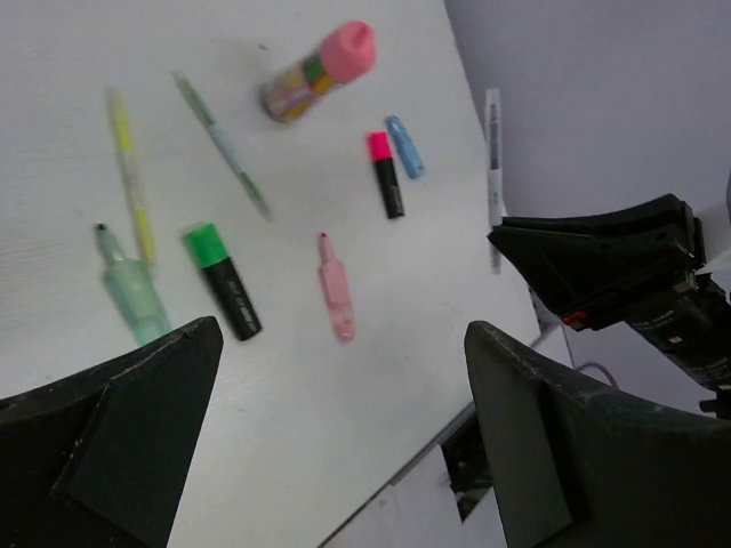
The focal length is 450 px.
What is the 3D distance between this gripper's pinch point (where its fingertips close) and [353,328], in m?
0.34

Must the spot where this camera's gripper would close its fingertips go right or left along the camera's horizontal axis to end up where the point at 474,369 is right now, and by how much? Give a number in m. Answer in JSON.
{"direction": "right", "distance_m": 0.041}

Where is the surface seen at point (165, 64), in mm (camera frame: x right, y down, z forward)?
(-166, -185, 384)

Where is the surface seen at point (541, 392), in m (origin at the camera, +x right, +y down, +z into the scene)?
(0.036, 0.022, 0.087)

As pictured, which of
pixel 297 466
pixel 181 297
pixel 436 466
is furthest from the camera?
pixel 436 466

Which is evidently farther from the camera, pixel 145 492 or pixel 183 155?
pixel 183 155

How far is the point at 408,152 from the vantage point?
1.890ft

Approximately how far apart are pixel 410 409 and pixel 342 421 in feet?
0.34

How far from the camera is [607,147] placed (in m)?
0.67

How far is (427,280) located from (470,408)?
0.614ft

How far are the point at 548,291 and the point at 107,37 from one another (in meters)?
0.40

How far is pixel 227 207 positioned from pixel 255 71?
14.9 cm

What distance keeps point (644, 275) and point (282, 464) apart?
1.088 ft

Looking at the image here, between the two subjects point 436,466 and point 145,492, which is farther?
point 436,466

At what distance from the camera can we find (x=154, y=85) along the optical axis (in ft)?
1.23

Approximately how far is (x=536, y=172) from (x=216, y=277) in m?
0.59

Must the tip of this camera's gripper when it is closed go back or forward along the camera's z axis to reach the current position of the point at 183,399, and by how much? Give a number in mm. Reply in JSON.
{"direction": "back", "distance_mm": 28}

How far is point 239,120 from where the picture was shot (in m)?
0.43

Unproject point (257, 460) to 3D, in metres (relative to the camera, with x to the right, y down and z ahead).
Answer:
(-0.088, 0.162, 0.396)

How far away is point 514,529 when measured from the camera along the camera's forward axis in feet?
0.34

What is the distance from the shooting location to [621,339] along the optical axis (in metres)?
0.76

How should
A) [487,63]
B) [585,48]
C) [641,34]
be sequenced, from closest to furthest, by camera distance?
[641,34] < [585,48] < [487,63]

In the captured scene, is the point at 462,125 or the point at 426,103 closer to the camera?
the point at 426,103

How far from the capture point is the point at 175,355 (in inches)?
4.57

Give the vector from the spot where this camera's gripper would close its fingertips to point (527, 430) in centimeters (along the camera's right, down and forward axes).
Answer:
(4.2, 1.6, -5.4)

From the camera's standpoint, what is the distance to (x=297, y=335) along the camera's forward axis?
0.44 metres

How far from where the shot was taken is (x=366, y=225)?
524 millimetres
